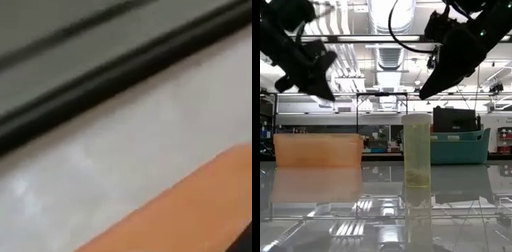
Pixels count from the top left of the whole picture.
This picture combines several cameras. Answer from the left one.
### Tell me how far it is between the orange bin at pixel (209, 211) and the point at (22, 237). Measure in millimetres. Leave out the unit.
117

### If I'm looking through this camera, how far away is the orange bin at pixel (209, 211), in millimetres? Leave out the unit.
246

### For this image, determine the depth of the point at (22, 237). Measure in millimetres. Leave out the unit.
291

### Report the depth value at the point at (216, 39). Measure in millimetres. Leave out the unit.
368

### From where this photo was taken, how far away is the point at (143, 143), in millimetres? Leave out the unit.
319

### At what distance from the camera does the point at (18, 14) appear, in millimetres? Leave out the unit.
1840

